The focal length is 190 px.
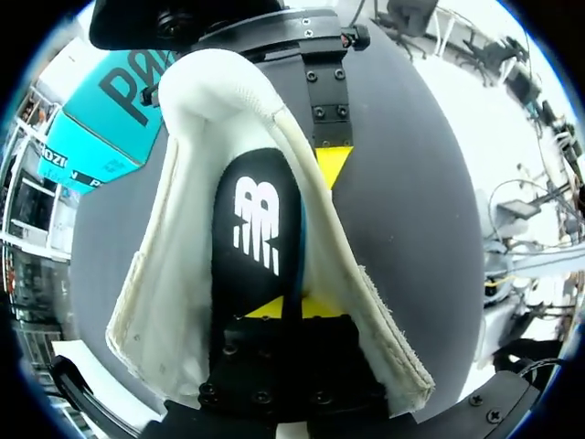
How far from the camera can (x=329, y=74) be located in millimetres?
73

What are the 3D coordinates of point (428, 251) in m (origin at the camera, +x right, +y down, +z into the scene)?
(0.107, 0.021, 0.126)

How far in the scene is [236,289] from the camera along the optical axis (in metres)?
0.11

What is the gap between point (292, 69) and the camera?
7.58 inches

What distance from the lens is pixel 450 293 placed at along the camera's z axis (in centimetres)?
11.5

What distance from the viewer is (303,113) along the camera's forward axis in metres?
0.17

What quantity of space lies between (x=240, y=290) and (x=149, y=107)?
0.905 feet

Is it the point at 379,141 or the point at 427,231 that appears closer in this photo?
the point at 427,231

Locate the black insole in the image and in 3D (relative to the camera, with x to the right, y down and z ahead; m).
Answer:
[256, 229], at (-0.022, 0.002, 0.113)

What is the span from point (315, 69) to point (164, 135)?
234 mm

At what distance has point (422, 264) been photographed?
0.12 m

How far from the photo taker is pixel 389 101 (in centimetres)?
16.3

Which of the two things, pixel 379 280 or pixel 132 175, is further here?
pixel 132 175

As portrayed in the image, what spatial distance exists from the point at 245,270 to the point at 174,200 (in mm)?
60

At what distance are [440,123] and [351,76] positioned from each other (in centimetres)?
12.0

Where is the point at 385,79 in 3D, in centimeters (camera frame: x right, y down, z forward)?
(11.5, -18.5, 17.2)

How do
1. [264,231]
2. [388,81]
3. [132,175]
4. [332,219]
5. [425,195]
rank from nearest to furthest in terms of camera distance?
[332,219] < [264,231] < [425,195] < [388,81] < [132,175]

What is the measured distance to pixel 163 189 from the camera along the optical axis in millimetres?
72
